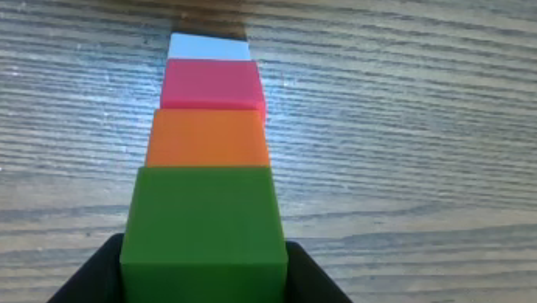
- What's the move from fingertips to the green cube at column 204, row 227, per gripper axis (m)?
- 0.000 meters to the right, 0.018 meters up, 0.011 meters back
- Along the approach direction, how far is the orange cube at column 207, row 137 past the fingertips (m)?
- around 0.016 meters
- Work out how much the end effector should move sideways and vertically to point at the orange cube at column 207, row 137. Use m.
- 0.001 meters to the right, 0.018 meters up
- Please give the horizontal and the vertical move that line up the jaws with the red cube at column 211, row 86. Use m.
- 0.002 meters to the right, 0.019 meters up
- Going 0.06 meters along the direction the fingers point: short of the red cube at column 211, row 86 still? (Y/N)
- N
